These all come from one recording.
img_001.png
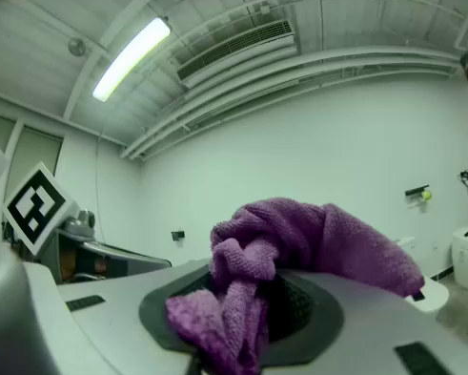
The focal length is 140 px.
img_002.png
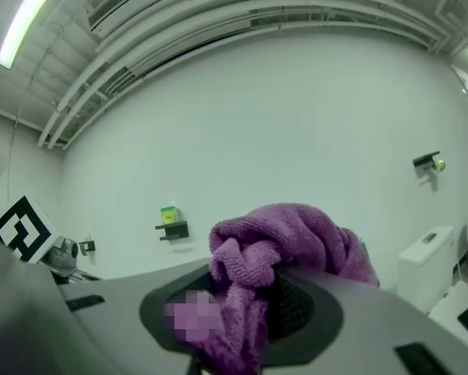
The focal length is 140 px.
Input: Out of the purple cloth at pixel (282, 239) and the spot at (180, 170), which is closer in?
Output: purple cloth at pixel (282, 239)
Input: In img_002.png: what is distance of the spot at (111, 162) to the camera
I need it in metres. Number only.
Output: 1.1
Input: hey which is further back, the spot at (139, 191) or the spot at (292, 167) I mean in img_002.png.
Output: spot at (139, 191)
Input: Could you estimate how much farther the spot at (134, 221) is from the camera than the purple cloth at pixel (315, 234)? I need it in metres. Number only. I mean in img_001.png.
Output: 2.3
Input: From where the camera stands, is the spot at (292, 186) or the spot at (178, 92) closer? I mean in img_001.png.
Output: spot at (292, 186)
